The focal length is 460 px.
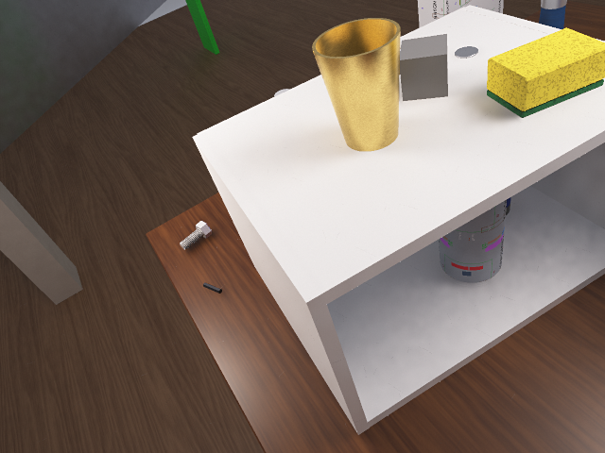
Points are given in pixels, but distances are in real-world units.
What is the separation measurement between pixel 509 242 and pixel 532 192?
10.1 cm

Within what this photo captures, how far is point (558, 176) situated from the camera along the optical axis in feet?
1.98

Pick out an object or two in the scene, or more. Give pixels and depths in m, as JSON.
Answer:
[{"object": "coin", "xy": [466, 52], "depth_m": 0.523}, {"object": "bolt", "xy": [197, 235], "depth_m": 0.757}, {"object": "sponge", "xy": [545, 72], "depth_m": 0.393}, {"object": "cup", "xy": [363, 79], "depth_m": 0.378}]

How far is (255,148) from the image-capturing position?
0.49m

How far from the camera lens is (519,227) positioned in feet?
2.00

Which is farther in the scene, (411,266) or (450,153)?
(411,266)

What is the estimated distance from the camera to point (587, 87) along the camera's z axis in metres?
0.42

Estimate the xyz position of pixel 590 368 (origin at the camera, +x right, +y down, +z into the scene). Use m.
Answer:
(0.297, 0.147, 0.476)

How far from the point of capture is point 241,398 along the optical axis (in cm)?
54.7

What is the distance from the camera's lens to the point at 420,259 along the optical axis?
2.014 ft

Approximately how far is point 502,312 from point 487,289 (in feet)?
0.12

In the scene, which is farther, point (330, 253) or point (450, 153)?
point (450, 153)

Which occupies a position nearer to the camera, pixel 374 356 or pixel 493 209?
pixel 493 209

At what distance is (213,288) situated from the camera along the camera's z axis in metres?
0.68

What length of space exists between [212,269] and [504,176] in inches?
18.57

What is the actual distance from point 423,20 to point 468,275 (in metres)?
0.51

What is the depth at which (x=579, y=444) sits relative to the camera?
1.411 feet

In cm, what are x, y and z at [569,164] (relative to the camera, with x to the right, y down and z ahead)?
(33.4, -7.7, 57.7)
